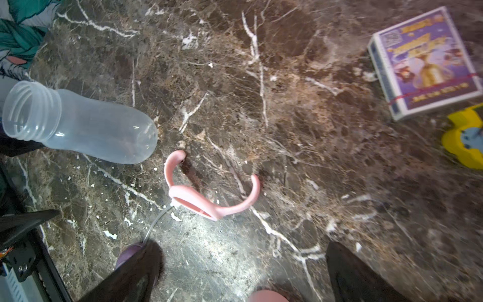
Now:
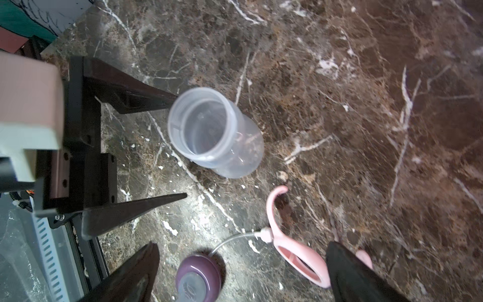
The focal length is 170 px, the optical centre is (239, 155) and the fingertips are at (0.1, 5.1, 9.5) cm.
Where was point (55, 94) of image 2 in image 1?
out of view
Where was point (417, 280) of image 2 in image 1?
[308, 179]
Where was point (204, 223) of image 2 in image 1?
[134, 216]
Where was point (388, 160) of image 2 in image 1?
[253, 90]
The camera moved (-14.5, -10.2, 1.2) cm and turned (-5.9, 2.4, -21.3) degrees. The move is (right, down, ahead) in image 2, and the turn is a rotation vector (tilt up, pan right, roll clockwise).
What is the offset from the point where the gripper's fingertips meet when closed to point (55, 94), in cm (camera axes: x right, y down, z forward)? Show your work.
Match in image 1: out of view, so can't triangulate
Depth by eye ≈ 7.9 cm
Right of the camera = (x - centre x) · depth / focal length = (55 - 239) · 7.9 / 170 = -8.6 cm
Down from the camera = (y - centre y) · depth / focal length = (94 - 155) · 7.9 / 170 = -2.8 cm
Offset = (right, down, depth) - fingertips = (-8.6, -2.8, 7.9) - (0.1, 5.1, 9.5) = (-8.7, -7.9, -1.6) cm
Between the fingers? no
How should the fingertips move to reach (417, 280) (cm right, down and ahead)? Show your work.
Match in image 1: (308, 179)
Lens distortion: small
With the camera's turn undone = (308, 179) rotated by (5.9, -2.4, 21.3) degrees = (289, 183)
Shift in x = 289 - 417 = -128 px
Pixels from centre = 289 - 239 = 50 px
Depth = (focal length · move right - pixels from centre · move ahead) / shift = (170 · (-14.5) - 50 · 1.2) / (-128) = (-2465 - 60) / (-128) = -2525 / (-128) = 19.7 cm
Right of the camera ≈ 20.9 cm
Down from the camera ≈ 13.6 cm
Offset = (right, down, depth) - fingertips = (20.9, 13.6, 19.7) - (0.1, 5.1, 9.5) = (20.8, 8.5, 10.2) cm
Between the fingers? no
